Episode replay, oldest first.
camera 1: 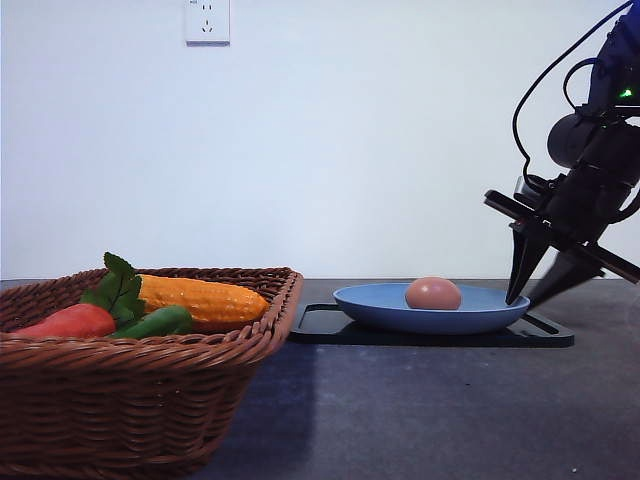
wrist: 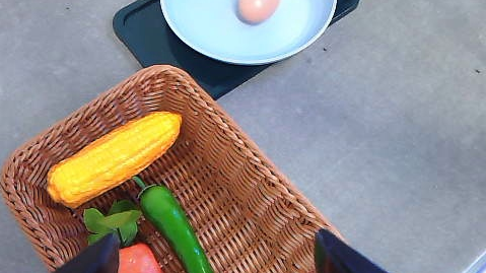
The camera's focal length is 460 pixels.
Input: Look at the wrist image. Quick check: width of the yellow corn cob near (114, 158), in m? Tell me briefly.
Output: Approximately 0.047 m.
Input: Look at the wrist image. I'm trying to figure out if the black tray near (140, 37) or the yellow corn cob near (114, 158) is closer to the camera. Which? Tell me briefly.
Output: The yellow corn cob, I think.
